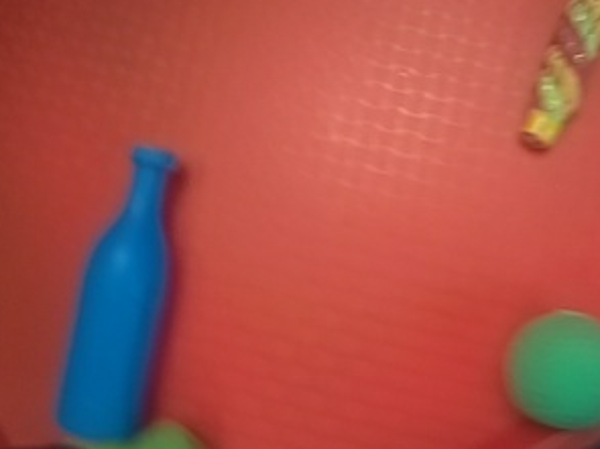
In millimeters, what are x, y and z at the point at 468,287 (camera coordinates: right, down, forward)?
(65, 25, 258)

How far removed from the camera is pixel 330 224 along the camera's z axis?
10.55 inches

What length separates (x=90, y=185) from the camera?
28.6 cm

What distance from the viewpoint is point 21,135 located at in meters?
0.29

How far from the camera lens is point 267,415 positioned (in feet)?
0.89

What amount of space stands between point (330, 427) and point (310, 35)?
0.16 meters

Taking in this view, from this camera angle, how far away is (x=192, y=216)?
0.913 feet

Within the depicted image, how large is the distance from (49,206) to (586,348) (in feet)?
0.72

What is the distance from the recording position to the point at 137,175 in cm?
26.3

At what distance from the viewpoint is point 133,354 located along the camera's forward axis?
0.853ft

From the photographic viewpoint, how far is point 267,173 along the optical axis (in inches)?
10.74

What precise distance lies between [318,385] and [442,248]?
7.3cm

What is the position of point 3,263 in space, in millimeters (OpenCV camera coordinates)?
(-124, 16, 293)

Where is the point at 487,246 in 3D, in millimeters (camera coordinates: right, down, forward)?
(72, 9, 257)

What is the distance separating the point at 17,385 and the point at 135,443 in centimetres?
6.5

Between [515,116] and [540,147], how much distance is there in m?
0.01

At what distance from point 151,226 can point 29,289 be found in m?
0.07

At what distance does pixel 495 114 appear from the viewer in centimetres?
25.7
